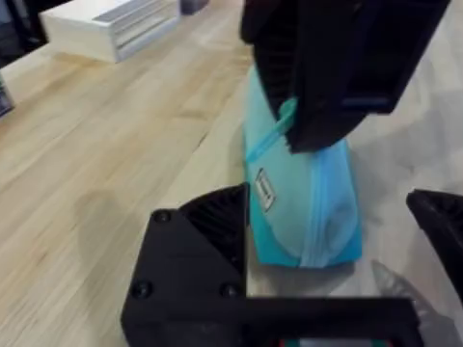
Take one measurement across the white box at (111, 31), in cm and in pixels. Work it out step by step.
True size ≈ 19.3 cm
Endpoints: (46, 31), (165, 31)
Apparent size = 165 − 46 = 119 px
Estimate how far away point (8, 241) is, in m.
0.269
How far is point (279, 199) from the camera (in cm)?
23.2
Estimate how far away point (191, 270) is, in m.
0.123
